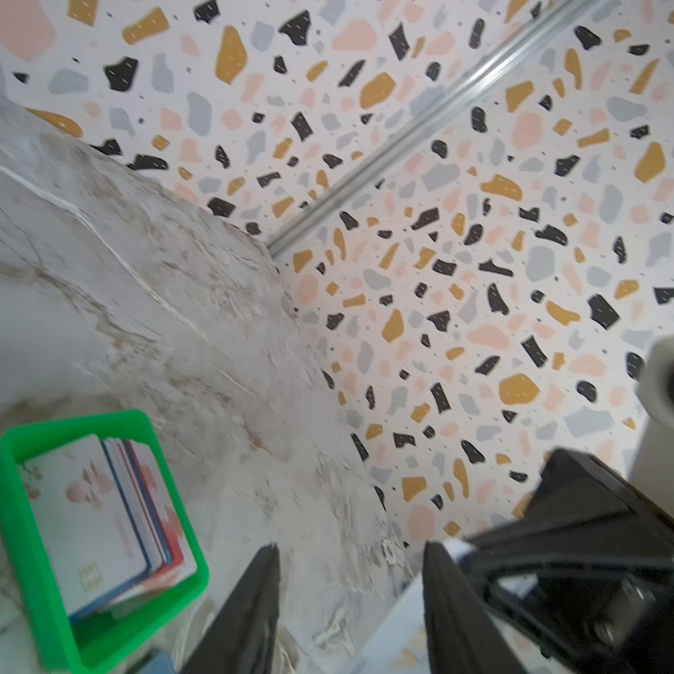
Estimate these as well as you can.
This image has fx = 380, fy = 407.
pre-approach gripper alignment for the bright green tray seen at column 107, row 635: 14 cm left, then 15 cm down.
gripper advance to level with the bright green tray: 7 cm.
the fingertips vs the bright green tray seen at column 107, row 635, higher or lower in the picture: Higher.
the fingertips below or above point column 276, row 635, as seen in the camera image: Above.
